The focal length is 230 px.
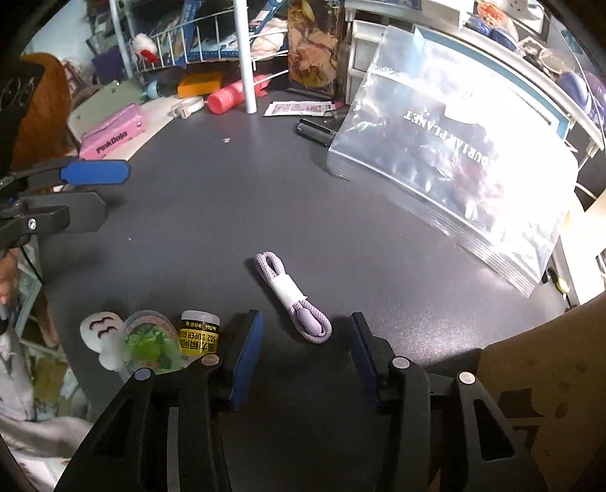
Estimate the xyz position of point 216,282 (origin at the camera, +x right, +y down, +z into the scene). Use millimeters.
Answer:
(-55, 16, 141)

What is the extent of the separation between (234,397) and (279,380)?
0.05 metres

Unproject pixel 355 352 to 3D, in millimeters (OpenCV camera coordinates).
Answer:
(25, 44, 101)

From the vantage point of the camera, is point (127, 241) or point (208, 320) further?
point (127, 241)

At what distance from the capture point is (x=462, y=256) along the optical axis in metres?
0.15

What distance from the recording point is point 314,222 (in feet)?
0.54

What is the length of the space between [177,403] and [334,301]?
0.10m

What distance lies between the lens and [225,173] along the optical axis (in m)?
0.19

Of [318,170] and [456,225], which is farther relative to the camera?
[318,170]

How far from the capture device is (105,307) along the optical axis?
0.13 m

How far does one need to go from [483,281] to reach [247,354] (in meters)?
0.17

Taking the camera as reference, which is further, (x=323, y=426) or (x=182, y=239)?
(x=182, y=239)

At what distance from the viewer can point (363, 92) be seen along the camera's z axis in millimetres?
155

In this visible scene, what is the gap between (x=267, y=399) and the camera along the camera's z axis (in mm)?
108

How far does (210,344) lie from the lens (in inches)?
4.21

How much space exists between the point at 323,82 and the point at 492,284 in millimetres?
305

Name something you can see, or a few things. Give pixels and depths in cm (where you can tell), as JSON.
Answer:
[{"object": "lilac cable", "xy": [292, 303]}, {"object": "small yellow-labelled glue bottle", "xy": [199, 335], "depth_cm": 10.5}, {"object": "large clear zip bag", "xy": [455, 170]}, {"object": "dark desk", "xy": [227, 212], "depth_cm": 16.8}]

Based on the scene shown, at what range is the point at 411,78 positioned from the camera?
0.450ft
